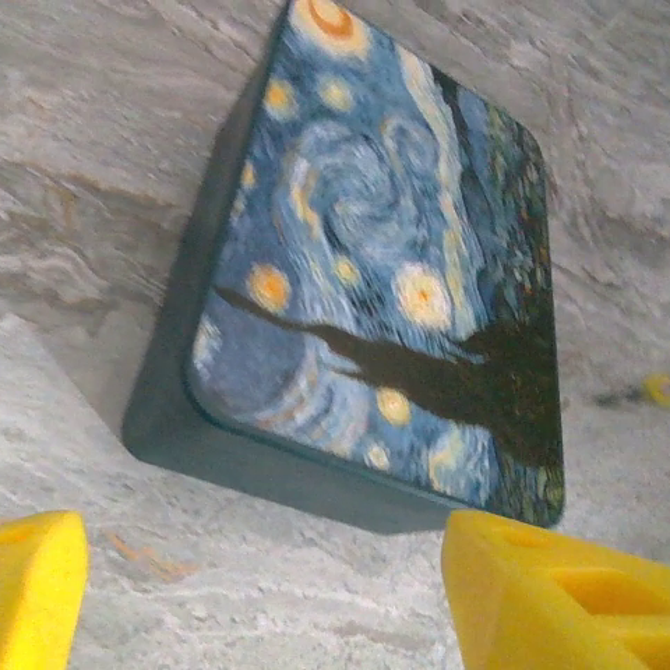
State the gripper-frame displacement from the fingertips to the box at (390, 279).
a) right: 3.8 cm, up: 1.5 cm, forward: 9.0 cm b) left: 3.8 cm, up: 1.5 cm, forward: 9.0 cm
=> a) right: 3.8 cm, up: 1.5 cm, forward: 9.0 cm
